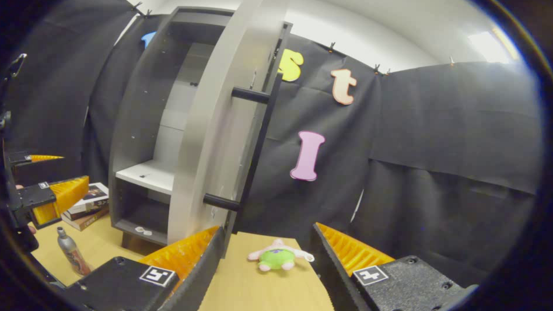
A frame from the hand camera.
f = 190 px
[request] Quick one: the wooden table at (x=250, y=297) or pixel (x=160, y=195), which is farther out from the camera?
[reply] When pixel (x=160, y=195) and the wooden table at (x=250, y=297) are compared by camera distance, the farther is pixel (x=160, y=195).
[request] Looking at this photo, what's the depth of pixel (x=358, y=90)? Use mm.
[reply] The range from the camera to pixel (x=358, y=90) is 1059 millimeters.
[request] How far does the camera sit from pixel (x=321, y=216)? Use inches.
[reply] Pixel (x=321, y=216) is at a depth of 42.7 inches.
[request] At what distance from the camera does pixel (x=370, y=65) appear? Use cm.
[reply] Pixel (x=370, y=65) sits 107.5 centimeters from the camera.
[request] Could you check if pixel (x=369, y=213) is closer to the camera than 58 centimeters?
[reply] No
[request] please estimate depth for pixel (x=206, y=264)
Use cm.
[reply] The range from the camera to pixel (x=206, y=264) is 8.8 centimeters.
